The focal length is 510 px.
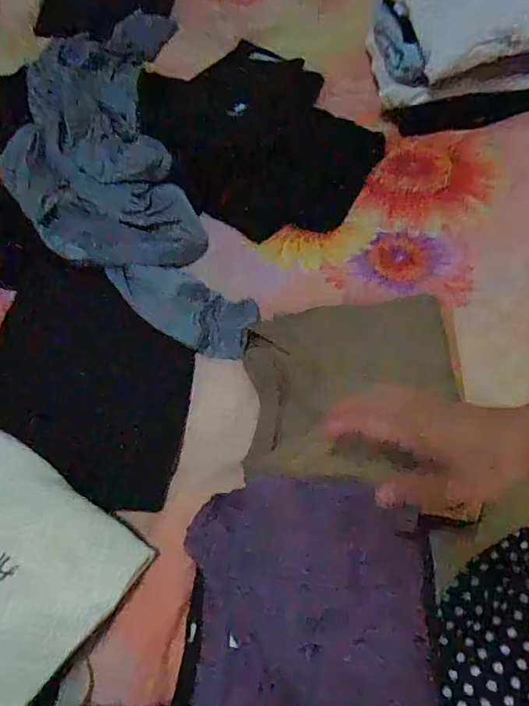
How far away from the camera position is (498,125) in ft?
2.50

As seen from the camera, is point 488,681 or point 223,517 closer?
point 488,681

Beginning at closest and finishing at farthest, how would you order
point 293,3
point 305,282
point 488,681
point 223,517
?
point 488,681
point 223,517
point 305,282
point 293,3

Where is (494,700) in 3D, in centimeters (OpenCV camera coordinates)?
(18.2, 27.6, 40.0)

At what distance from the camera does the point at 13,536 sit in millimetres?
476

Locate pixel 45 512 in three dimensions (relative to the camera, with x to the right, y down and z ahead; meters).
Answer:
(-0.214, 0.156, 0.491)

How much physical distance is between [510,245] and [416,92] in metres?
0.26

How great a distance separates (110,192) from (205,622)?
0.55 m

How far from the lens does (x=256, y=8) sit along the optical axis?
96.7cm

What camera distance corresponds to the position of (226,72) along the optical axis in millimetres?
861

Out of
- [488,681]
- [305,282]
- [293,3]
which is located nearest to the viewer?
[488,681]

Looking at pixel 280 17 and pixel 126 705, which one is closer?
pixel 126 705

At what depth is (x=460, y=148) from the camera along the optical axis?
0.73 m

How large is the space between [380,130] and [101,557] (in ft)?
2.36

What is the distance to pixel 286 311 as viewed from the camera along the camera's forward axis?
607mm

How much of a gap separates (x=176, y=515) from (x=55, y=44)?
81.1cm

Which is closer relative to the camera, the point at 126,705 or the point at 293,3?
the point at 126,705

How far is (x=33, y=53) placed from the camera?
2.846ft

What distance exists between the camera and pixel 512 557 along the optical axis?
459mm

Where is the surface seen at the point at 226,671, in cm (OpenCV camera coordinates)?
(-3.3, 27.1, 42.5)

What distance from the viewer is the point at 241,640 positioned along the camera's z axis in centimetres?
44.0

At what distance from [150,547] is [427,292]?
1.386 feet

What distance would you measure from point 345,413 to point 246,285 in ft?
0.87
